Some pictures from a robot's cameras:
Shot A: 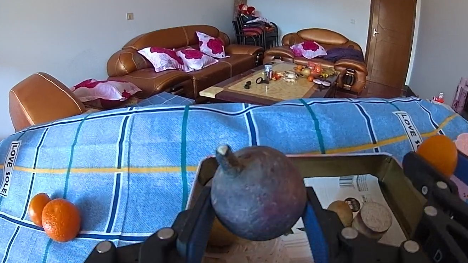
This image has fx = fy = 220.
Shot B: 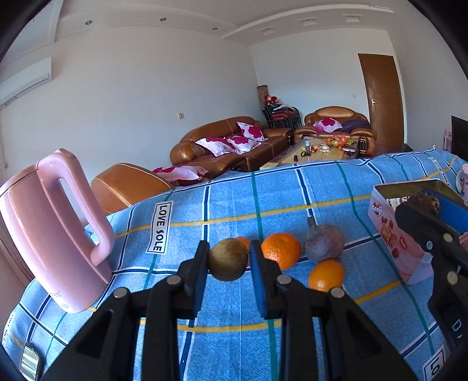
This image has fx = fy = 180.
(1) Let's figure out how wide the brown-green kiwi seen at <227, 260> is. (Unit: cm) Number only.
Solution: 2.4
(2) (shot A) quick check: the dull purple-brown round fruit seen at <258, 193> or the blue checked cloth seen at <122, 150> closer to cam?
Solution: dull purple-brown round fruit
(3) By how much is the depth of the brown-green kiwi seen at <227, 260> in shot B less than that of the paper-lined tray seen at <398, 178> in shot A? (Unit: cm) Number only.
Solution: 8.7
